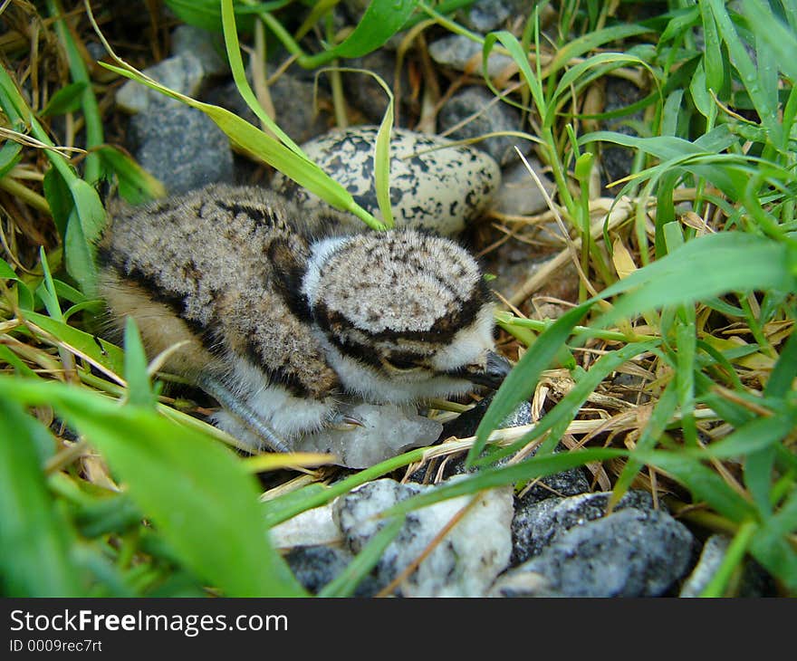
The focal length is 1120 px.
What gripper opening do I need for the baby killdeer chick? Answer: around 35 mm
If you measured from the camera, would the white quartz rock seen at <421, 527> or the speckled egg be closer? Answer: the white quartz rock
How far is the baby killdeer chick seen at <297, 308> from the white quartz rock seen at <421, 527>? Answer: around 44 mm
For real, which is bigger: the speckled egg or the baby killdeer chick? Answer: the baby killdeer chick
